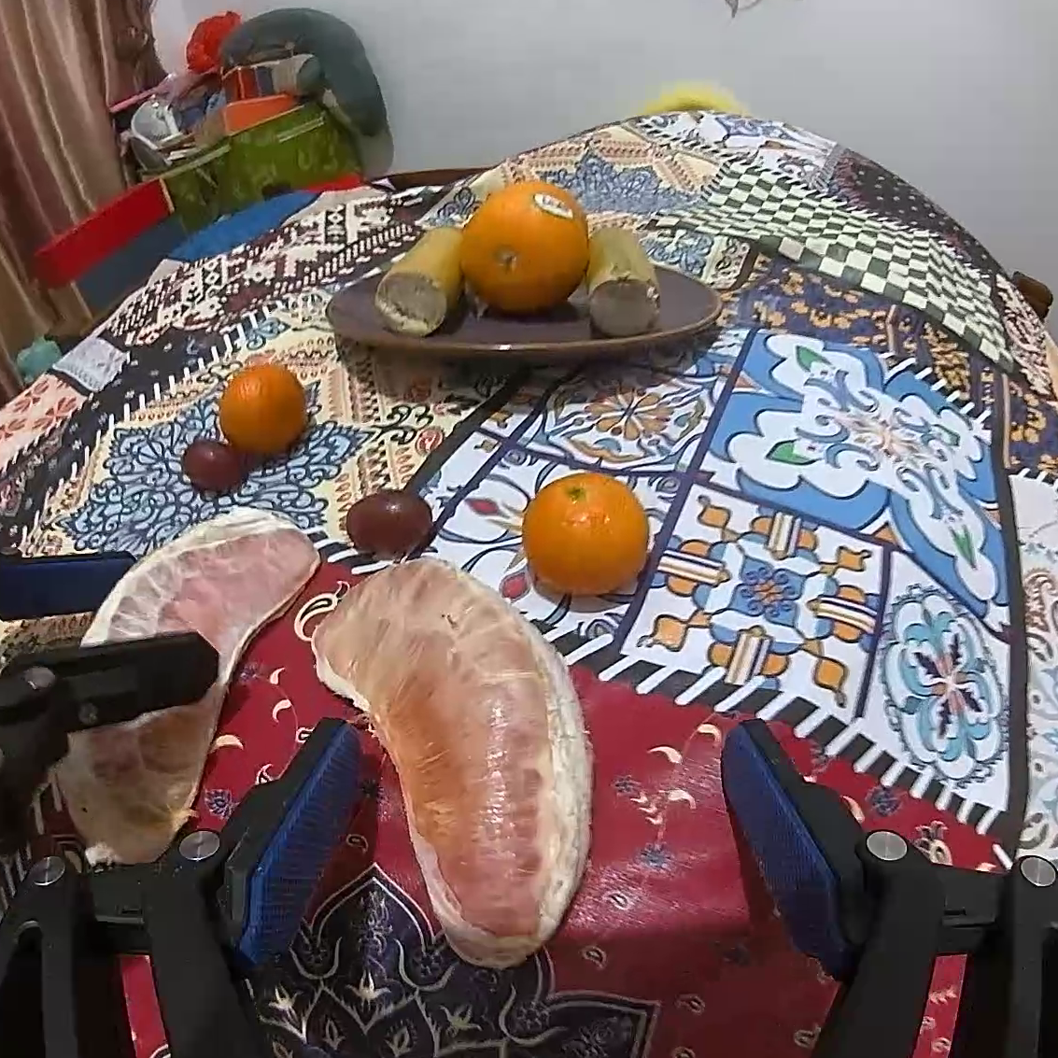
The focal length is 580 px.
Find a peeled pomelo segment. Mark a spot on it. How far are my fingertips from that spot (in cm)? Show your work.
Where the fingertips would meet: pixel (543, 743), depth ≈ 12.9 cm
Peeled pomelo segment: pixel (472, 751), depth ≈ 11.5 cm
Forward = object depth − fingertip depth = 11.5 − 12.9 = -1.4 cm
Right of the fingertips ≈ -1.5 cm
Down from the fingertips ≈ -0.2 cm
Total distance = √(forward² + right² + down²) = √((-1.4)² + (-1.5)² + (-0.2)²) = 2.1 cm
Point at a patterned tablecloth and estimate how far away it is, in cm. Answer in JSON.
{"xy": [855, 489], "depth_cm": 17.2}
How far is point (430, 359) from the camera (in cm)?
24.1
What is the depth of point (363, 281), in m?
0.28
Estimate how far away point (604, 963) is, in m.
0.09
